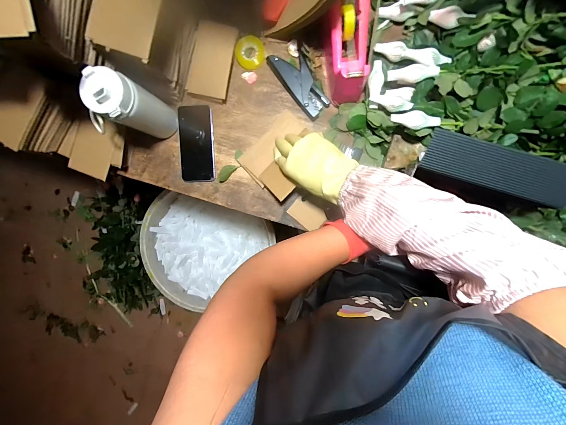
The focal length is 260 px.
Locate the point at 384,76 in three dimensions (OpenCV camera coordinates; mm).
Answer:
(199, -265, 504)

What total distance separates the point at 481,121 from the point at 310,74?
0.323 meters

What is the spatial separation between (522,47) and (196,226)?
1064mm

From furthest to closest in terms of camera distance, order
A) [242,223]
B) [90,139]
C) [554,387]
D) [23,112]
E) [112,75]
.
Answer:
1. [242,223]
2. [90,139]
3. [23,112]
4. [112,75]
5. [554,387]

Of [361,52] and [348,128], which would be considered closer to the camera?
[361,52]

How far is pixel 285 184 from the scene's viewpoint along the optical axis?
510mm

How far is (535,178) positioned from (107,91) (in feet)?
2.014

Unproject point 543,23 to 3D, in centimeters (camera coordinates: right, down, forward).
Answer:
(42.5, -30.8, 42.2)

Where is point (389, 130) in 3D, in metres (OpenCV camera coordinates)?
(0.212, -0.163, 0.512)

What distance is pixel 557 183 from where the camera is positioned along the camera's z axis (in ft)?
1.106

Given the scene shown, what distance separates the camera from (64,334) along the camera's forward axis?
1.508m

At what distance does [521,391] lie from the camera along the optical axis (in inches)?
6.55

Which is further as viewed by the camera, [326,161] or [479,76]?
[479,76]

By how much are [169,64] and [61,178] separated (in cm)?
136.9

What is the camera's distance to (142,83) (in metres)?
0.477

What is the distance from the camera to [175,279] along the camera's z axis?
1097mm

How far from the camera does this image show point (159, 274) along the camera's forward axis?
1075mm

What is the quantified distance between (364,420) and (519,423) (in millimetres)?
90

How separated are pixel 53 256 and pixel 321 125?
164.2 centimetres

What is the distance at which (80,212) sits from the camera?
133.7 centimetres

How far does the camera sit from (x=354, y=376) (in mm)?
189

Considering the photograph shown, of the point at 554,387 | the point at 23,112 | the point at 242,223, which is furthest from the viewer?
the point at 242,223
